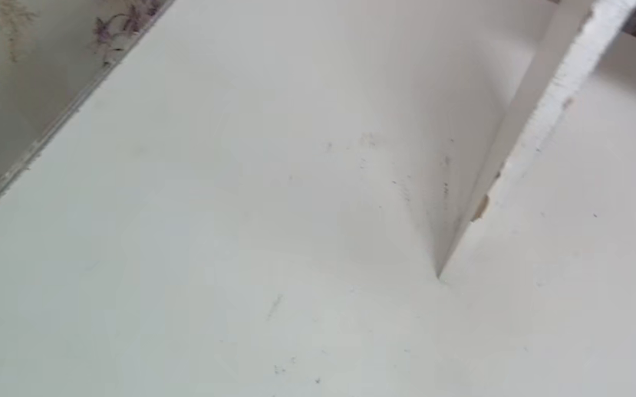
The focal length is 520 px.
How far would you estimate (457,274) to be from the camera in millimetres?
347

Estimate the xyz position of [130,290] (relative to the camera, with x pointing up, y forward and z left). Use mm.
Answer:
(-52, 351, 110)

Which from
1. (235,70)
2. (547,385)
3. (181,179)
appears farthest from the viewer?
(235,70)

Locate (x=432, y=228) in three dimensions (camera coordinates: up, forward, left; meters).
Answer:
(-0.020, 0.369, -0.084)

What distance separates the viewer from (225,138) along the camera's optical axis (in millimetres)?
401

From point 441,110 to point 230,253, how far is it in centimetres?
19.5

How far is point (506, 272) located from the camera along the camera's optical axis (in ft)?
1.157

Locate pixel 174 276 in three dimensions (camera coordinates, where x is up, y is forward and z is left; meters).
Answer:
(-0.045, 0.355, 0.086)

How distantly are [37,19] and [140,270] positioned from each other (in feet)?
0.635

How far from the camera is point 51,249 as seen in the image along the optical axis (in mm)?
363

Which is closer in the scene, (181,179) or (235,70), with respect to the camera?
(181,179)

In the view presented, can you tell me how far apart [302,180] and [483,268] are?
144mm

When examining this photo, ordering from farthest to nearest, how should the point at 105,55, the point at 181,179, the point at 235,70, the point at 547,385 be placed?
the point at 105,55, the point at 235,70, the point at 181,179, the point at 547,385

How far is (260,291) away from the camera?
0.350 meters

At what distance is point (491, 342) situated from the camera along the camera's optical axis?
13.05 inches

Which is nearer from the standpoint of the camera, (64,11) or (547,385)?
(547,385)

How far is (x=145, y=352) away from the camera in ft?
1.099

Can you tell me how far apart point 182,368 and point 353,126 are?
0.195 m

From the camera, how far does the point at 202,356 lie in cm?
33.3

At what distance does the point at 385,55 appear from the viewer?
0.441 meters

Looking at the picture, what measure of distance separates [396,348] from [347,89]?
19.8cm

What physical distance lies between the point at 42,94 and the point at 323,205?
0.235m

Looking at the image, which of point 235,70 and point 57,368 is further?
point 235,70
